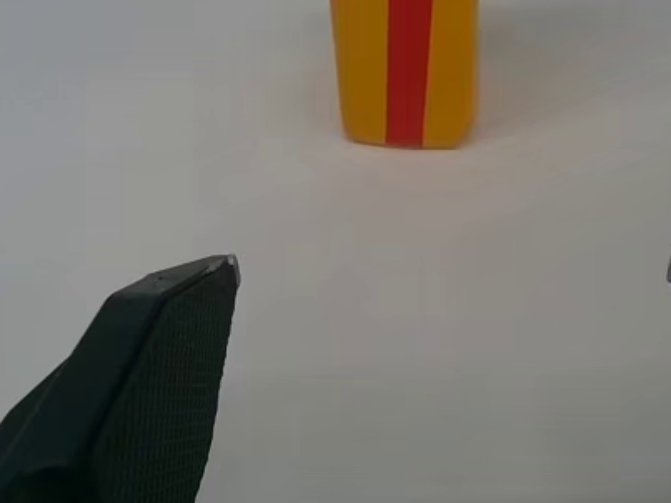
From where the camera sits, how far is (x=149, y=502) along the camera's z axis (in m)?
0.07

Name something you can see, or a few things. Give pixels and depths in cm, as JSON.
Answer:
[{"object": "orange-yellow drink", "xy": [402, 49], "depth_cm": 17.8}]

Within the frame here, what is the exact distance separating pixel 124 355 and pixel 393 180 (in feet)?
0.43

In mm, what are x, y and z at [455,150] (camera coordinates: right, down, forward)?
(37, -31, 198)

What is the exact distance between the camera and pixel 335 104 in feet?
0.71

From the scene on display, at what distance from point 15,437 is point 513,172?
15.4 centimetres

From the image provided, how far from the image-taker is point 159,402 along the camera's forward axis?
0.07 metres

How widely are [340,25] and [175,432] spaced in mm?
134

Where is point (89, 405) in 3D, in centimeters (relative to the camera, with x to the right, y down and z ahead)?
(-2.3, 1.5, 6.6)

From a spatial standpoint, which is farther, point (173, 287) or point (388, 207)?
point (388, 207)

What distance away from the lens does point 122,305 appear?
79 mm

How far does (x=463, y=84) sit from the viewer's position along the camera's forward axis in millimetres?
186

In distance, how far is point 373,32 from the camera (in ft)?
0.58

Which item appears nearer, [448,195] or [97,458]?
[97,458]

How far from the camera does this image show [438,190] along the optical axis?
0.613 ft

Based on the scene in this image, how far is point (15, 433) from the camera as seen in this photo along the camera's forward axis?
6.5 cm

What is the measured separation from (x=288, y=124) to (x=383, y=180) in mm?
41
